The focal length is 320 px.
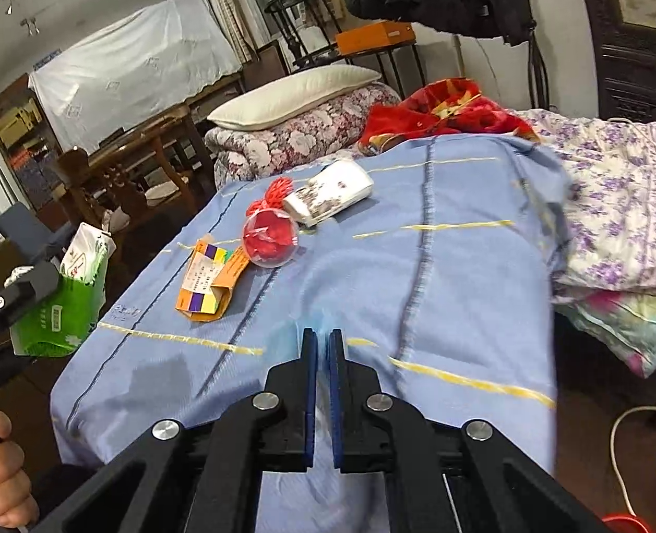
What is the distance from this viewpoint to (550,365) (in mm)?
150

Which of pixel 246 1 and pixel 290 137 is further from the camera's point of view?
pixel 246 1

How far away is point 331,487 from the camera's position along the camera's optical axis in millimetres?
138

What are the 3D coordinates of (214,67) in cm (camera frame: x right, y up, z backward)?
(-115.7, 202.6, -267.9)

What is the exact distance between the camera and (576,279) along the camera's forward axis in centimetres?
36.9

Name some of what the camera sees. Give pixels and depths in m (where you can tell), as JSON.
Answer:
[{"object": "red blanket", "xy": [446, 112]}, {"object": "purple floral sheet", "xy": [634, 216]}, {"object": "white crumpled wrapper", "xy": [329, 193], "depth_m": 0.332}, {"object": "pillow", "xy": [300, 128], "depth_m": 1.078}, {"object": "blue blanket", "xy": [426, 279], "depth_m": 0.221}, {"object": "orange paper packet", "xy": [212, 284], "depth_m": 0.286}]

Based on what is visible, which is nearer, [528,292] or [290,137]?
[528,292]

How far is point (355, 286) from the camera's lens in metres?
0.24

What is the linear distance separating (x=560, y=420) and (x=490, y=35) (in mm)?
1073

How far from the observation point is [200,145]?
164.2cm

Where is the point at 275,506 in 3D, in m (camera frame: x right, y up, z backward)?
(-0.027, -0.129, -0.135)

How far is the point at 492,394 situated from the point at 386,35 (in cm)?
145.7

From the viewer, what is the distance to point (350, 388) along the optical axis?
0.09 meters

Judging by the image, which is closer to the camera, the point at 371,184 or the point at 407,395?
the point at 407,395

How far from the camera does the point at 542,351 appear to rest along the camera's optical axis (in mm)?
156

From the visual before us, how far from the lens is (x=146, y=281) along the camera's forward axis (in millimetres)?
396

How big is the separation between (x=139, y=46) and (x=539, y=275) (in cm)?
353.8

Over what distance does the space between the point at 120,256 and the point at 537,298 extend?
4.455 ft
